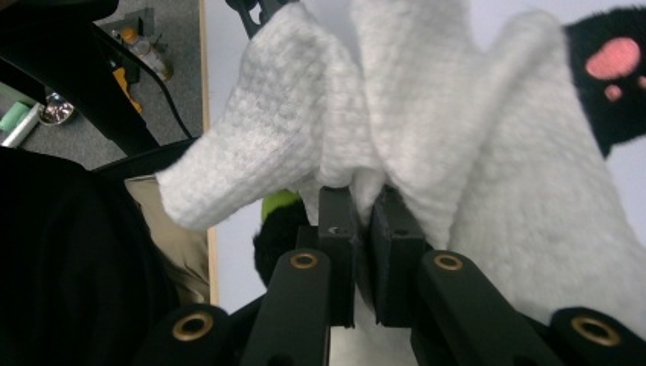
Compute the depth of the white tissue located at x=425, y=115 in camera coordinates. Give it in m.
approx. 0.083 m
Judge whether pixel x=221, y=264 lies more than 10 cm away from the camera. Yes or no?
yes
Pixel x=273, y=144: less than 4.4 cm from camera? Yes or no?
no
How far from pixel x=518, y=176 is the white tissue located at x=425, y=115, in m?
approx. 0.029 m
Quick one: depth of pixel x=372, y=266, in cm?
approx. 8.9 cm
